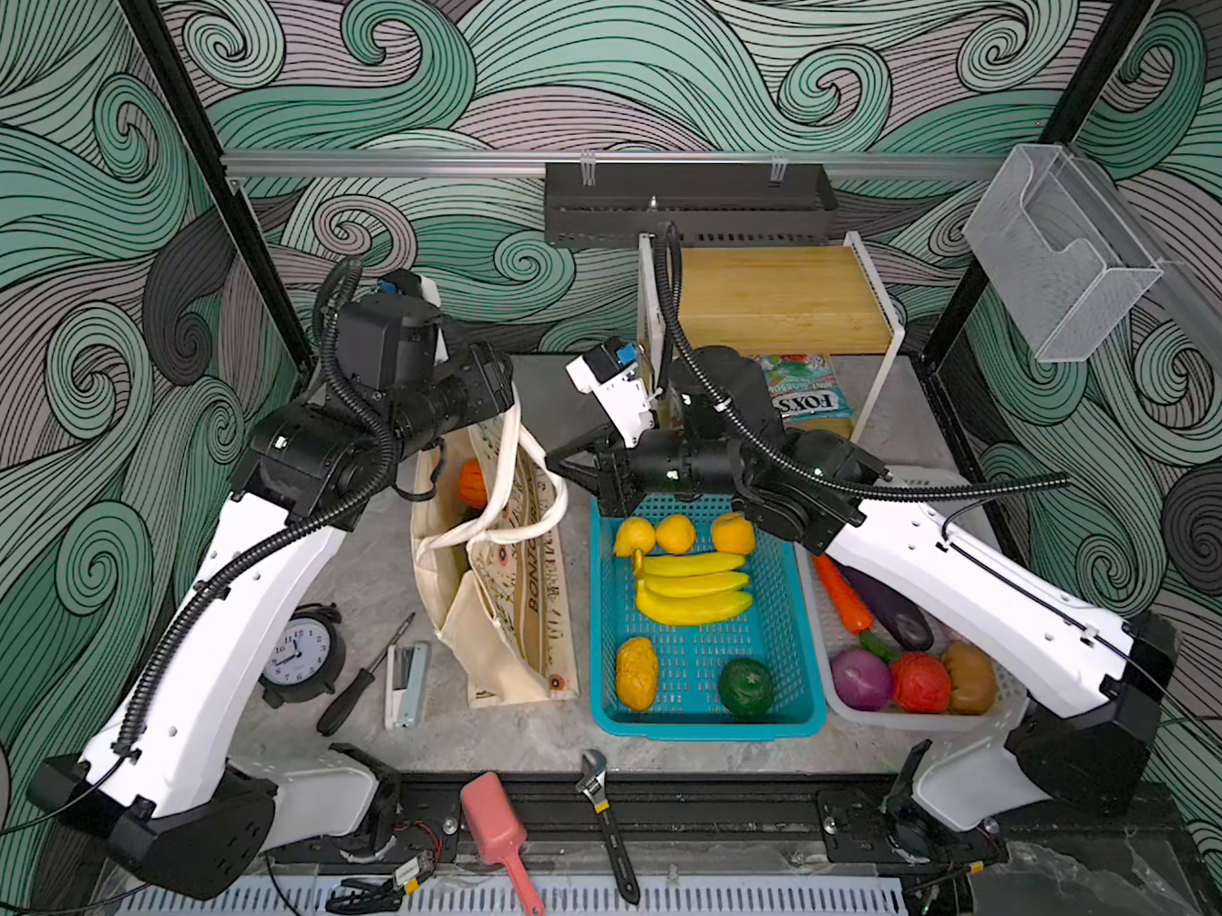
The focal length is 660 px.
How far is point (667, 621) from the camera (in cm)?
89.3
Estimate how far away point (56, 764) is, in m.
0.38
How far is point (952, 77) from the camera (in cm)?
89.0
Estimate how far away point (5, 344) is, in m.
0.64
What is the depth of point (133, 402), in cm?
82.0
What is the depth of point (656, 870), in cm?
72.4
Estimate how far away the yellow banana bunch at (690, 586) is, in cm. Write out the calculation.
Endpoints: (635, 586), (745, 586)
True size ≈ 15.1 cm
Size in pixels = 745 − 635 = 110 px
Depth = focal length × true size / size in pixels = 660 × 15.1 / 110 = 90.6 cm
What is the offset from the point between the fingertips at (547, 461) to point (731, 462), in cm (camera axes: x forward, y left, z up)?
-11.7, -15.4, 0.8
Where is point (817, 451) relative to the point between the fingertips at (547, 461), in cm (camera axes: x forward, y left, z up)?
-15.2, -21.1, 1.9
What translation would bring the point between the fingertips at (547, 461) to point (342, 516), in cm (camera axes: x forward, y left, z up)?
-24.0, 11.0, -1.5
